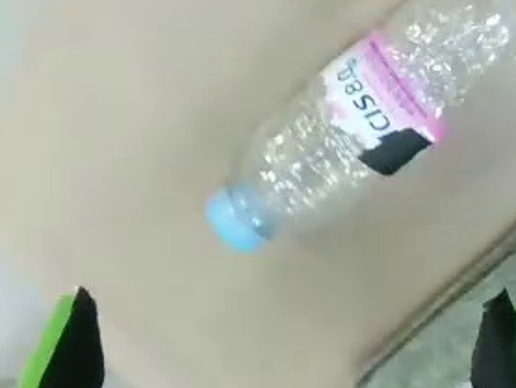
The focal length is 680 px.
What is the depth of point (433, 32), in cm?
26.3
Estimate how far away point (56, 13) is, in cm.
35.1
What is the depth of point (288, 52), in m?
0.325
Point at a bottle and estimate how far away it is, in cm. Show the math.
Pixel: (374, 104)
Endpoints: (330, 62), (411, 159)
Size in the image = √((411 - 330)² + (159 - 62)²) = 126 px
Actual size ≈ 5.3 cm
Distance from the camera = focal length · actual size / size in the image = 680 · 5.3 / 126 = 28.6 cm
